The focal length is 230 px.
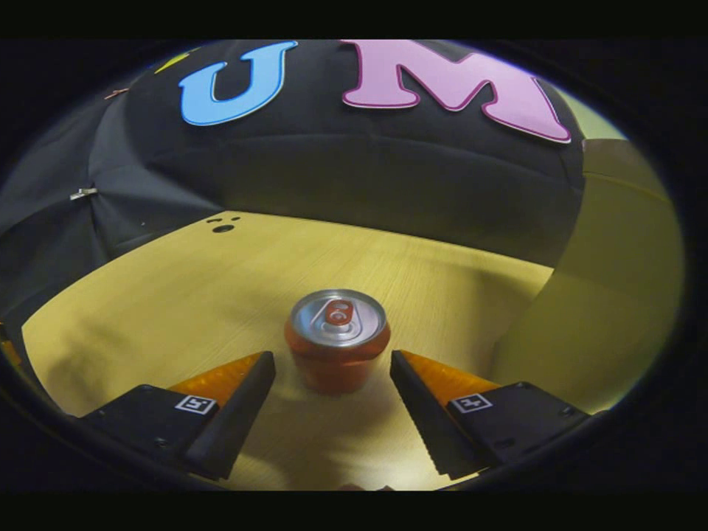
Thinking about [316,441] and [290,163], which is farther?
[290,163]

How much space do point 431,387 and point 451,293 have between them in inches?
9.36

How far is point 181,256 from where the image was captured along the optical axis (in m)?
0.34

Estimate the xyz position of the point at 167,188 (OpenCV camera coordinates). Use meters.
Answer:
(-0.550, -0.291, 0.443)

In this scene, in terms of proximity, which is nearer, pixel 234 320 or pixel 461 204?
pixel 234 320

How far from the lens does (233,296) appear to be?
256mm

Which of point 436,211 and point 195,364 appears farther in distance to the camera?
point 436,211

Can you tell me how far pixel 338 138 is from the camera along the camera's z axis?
1.135ft

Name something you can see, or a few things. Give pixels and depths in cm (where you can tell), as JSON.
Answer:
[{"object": "wooden desktop", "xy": [169, 310], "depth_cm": 21.3}, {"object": "pop can", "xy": [337, 341]}]

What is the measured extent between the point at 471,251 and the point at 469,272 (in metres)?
0.12

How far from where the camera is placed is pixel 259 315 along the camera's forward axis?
0.23 metres

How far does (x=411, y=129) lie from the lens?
0.952 ft

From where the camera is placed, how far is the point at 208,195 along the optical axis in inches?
20.53

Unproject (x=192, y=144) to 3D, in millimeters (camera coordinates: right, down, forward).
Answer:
(-386, -366, 349)

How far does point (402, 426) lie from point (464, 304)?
8.34 inches

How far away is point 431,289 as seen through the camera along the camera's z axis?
308 mm

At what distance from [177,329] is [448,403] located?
0.28m

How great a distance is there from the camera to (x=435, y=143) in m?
0.30
